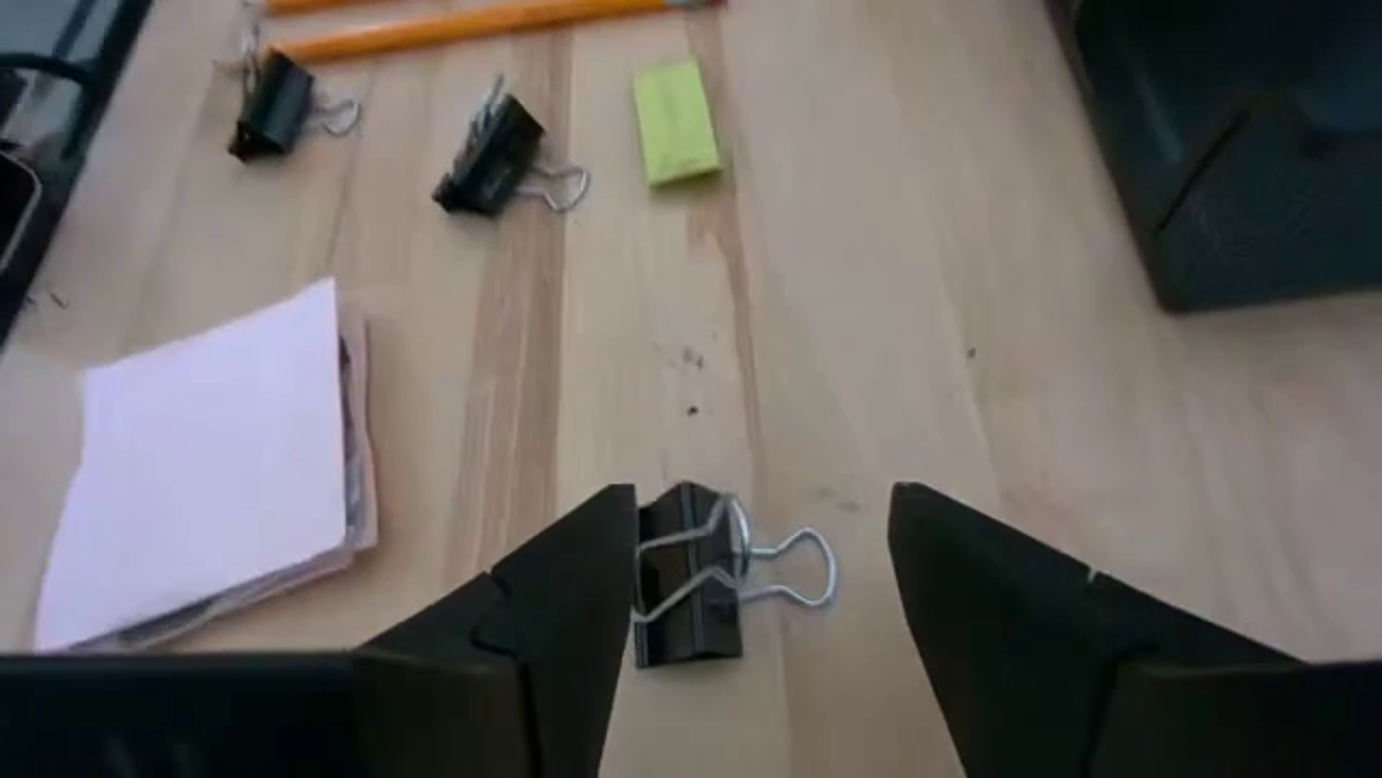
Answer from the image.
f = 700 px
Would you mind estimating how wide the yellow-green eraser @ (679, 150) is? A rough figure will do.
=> 2 cm
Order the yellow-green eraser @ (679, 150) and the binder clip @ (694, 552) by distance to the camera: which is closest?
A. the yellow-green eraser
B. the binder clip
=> B
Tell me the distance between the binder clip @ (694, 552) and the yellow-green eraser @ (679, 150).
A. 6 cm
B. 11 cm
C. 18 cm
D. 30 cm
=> B
